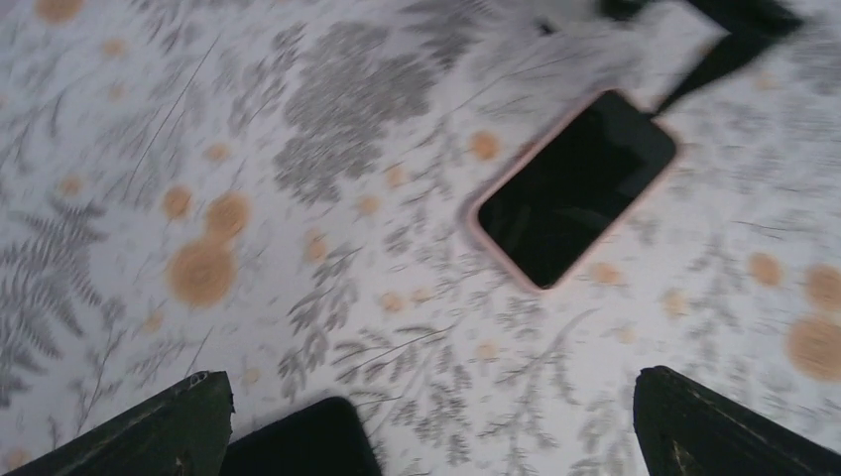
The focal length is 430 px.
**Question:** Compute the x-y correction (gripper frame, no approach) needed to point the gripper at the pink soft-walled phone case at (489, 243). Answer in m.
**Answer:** Right 0.040 m / down 0.052 m

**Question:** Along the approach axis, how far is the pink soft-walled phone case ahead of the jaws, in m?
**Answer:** About 0.183 m

